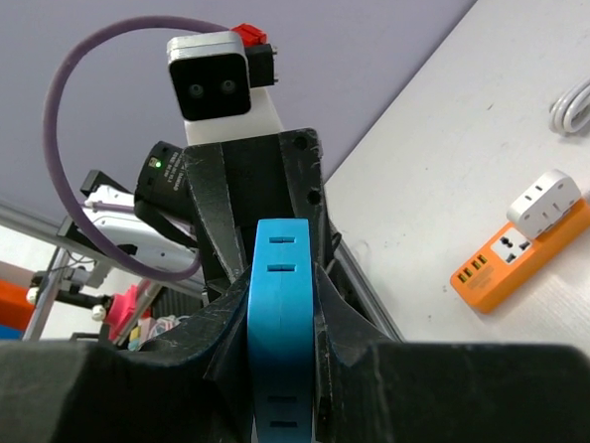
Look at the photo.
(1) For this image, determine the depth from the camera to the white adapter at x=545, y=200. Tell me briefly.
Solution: I'd say 36.8 cm.
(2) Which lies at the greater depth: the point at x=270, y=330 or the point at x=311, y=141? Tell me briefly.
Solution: The point at x=311, y=141, by depth.
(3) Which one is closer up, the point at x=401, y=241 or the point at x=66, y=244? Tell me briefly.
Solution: The closer one is the point at x=66, y=244.
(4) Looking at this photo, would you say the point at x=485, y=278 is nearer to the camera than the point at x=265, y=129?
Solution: no
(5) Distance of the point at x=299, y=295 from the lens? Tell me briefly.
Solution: It's 10.0 cm away.
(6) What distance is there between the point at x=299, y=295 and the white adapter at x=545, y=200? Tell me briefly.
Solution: Around 36.1 cm, point to point.
